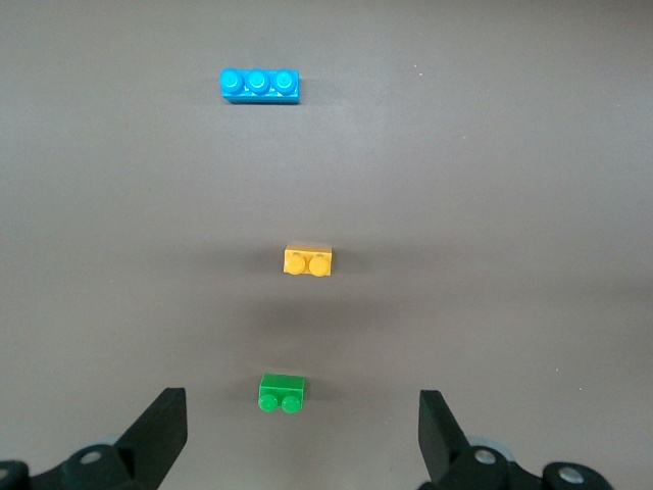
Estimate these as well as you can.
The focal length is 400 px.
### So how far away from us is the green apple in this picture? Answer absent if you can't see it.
absent

### How far does the camera sit from the blue three-stud brick? Answer absent if you can't see it.
I'd estimate 475 millimeters.

### Can you tell how far the green two-stud brick is from the camera? Answer absent if you can't see it.
Roughly 563 millimeters.

### Point to a yellow block. Answer absent if you can't see it.
(308, 261)

